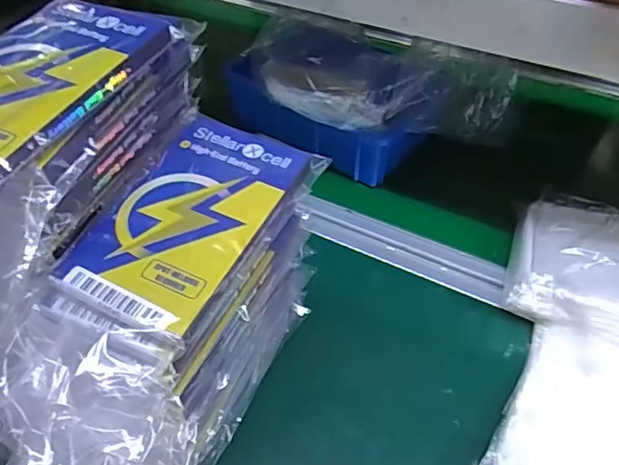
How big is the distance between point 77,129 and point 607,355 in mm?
365

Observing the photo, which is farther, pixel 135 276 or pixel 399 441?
pixel 399 441

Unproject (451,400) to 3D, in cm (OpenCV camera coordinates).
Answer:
(9.6, 11.5, 37.7)

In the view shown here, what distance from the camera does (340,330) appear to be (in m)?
0.403

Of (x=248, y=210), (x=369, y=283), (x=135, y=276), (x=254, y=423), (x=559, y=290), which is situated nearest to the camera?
(x=135, y=276)

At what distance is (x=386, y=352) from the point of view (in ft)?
1.306

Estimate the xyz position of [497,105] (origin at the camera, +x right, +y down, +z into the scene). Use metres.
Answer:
(0.145, -0.098, 0.439)

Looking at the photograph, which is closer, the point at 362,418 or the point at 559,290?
the point at 362,418

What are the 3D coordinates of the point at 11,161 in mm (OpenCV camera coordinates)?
(-125, -30, 221)

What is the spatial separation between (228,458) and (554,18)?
1.064ft

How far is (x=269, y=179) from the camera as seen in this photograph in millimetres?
299

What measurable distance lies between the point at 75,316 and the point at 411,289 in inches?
10.68

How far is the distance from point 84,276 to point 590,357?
1.090 feet

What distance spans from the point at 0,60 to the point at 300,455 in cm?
27.6

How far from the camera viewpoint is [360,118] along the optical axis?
46.9 centimetres

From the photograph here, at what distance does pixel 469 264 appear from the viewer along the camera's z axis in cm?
46.9

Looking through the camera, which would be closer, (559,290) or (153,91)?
(153,91)

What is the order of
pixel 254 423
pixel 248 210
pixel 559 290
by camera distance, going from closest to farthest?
pixel 248 210, pixel 254 423, pixel 559 290

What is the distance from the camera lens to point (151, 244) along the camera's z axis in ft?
0.863

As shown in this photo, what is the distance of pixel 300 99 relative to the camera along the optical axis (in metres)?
0.470

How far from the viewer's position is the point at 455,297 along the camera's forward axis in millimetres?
444

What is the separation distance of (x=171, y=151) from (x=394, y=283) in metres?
0.219

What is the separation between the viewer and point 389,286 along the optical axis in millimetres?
443
